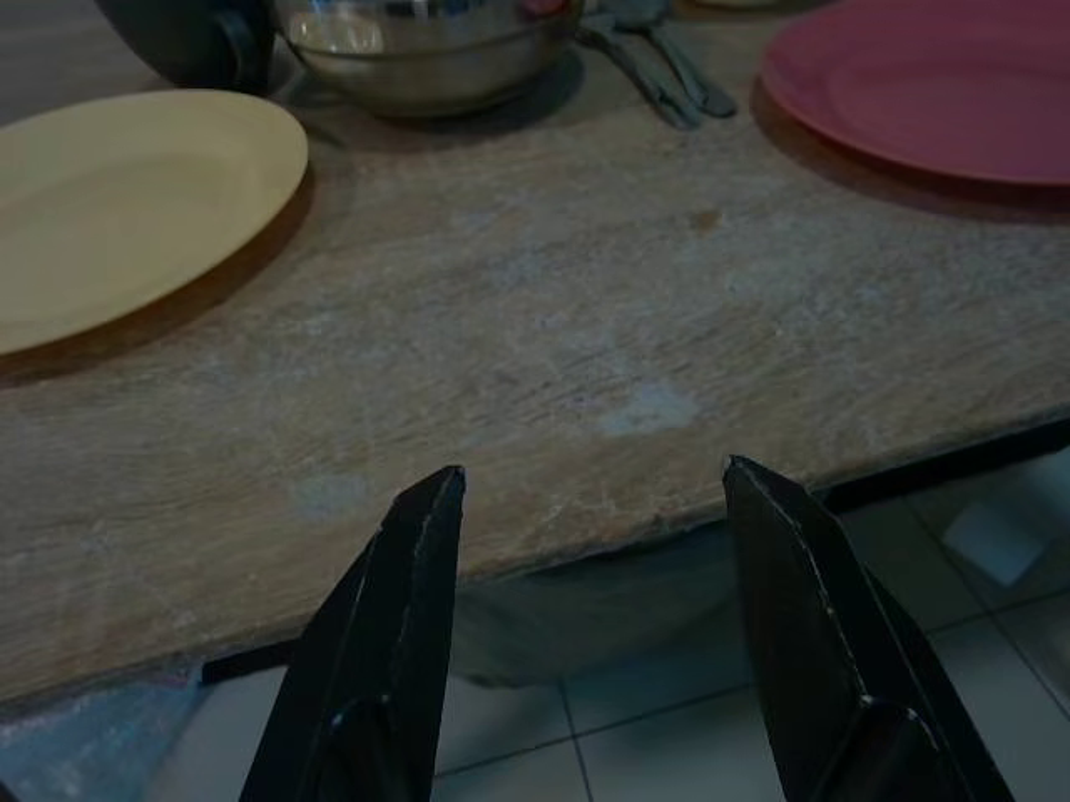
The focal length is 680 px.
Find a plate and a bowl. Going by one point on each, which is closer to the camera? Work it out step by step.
Plate: at (848, 67), depth ≈ 35.2 cm
Bowl: at (465, 71), depth ≈ 31.7 cm
Depths: 31.7 < 35.2
Closer to the camera: bowl
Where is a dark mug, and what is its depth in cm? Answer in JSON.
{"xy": [203, 42], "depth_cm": 36.3}
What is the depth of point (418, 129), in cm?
36.3
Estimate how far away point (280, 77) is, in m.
0.436
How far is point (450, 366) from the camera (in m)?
0.227
